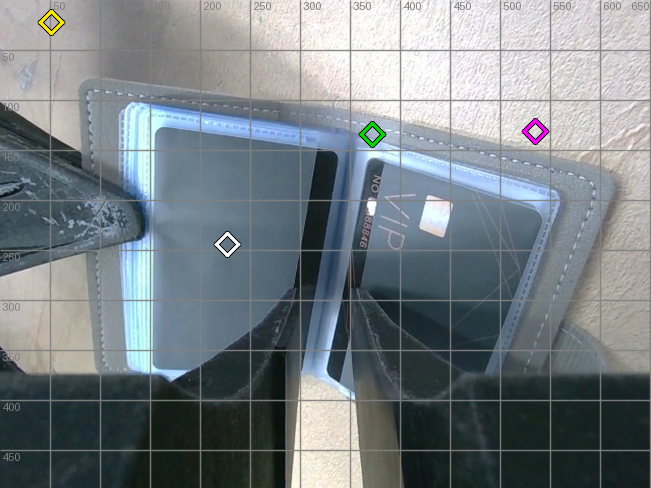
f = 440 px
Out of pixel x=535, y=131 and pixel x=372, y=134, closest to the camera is pixel x=535, y=131.
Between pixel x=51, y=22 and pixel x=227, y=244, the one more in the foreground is pixel x=227, y=244.
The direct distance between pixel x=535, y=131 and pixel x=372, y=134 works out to 47 mm.
